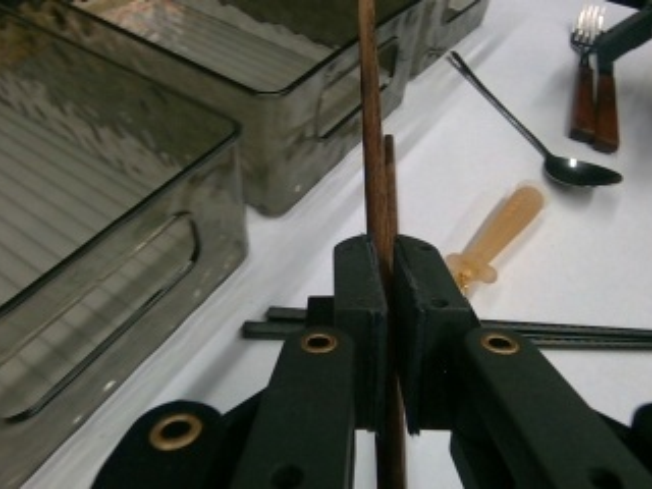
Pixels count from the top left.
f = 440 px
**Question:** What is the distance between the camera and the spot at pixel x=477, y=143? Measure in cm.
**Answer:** Its depth is about 29.8 cm.

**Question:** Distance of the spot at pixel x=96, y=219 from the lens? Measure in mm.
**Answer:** About 233 mm.

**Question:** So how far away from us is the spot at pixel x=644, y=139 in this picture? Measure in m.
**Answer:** Roughly 0.315 m.

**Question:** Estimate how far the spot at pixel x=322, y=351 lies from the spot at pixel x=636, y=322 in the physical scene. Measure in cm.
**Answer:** I'd say 21.9 cm.

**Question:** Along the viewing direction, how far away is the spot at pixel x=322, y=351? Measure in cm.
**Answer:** 6.8 cm or so.

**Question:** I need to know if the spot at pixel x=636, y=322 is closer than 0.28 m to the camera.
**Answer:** yes

